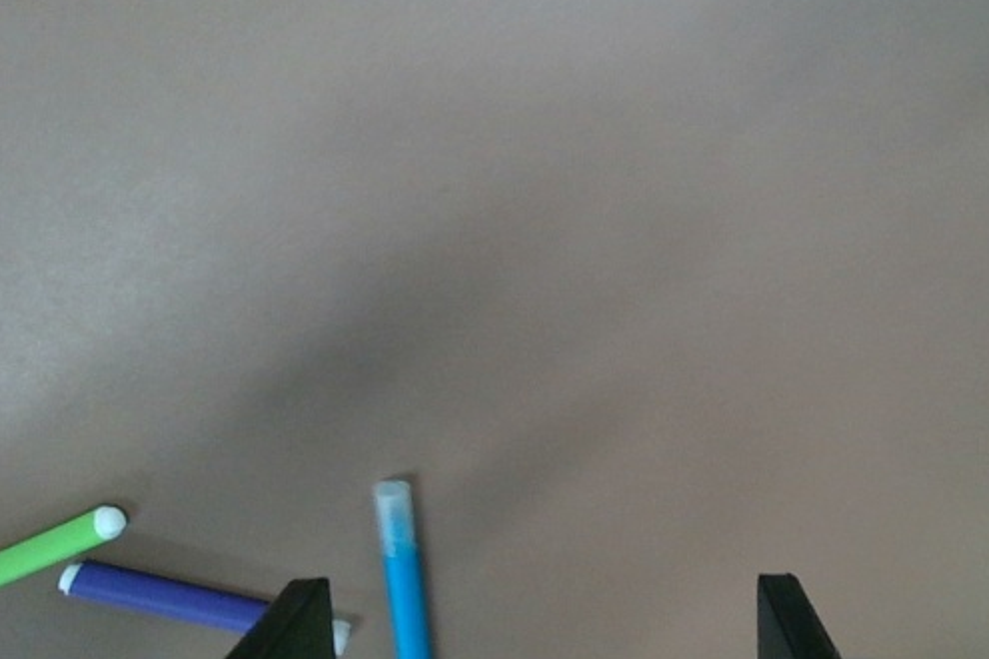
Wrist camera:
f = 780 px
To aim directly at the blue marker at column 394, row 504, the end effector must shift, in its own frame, down.
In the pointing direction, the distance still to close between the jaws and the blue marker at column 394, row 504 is 19.2 centimetres.
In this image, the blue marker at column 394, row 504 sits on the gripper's left.
